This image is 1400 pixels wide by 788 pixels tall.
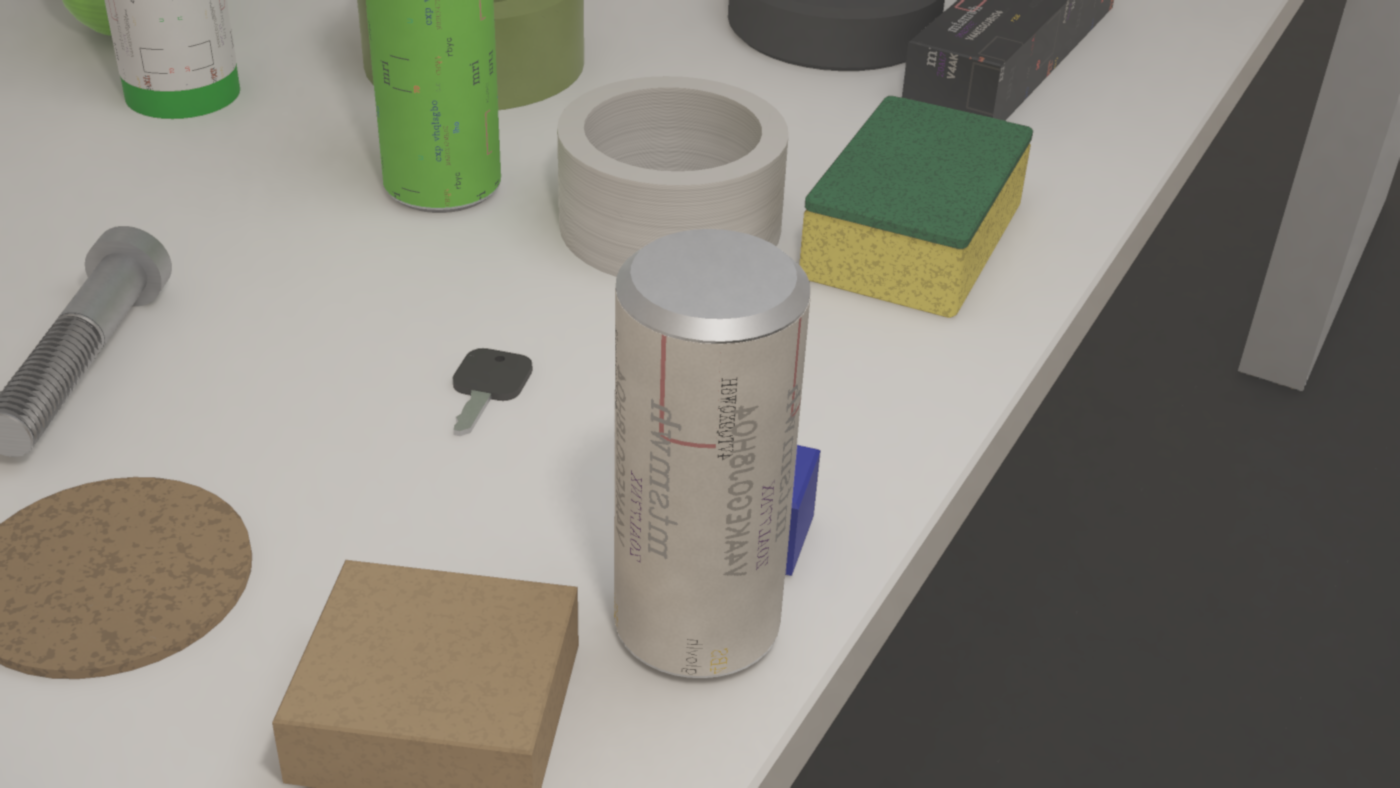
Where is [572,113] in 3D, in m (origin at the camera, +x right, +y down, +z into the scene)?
(-0.055, -0.121, 0.688)

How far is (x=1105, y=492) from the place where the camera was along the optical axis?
202.8cm

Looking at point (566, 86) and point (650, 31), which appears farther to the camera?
point (650, 31)

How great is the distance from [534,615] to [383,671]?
0.047m

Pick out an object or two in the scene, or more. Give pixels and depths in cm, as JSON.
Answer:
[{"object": "sponge", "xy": [915, 205], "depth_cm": 65.2}, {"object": "coaster", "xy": [117, 576], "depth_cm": 51.6}]

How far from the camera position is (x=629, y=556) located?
1.554ft

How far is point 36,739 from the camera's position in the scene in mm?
466

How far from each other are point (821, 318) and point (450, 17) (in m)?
0.195

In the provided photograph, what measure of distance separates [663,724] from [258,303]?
0.902 feet

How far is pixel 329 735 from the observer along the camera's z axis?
17.34 inches

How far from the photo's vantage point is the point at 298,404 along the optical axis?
59.7cm

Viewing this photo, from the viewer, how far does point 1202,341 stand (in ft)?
7.564

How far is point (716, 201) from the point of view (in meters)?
0.650

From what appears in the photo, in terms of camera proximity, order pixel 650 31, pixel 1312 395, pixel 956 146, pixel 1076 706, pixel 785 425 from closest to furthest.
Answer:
pixel 785 425
pixel 956 146
pixel 650 31
pixel 1076 706
pixel 1312 395

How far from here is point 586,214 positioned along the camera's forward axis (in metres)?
0.667

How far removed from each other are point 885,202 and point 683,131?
0.117 metres

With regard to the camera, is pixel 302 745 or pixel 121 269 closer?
pixel 302 745

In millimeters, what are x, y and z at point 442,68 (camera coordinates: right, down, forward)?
(-107, -135, 666)
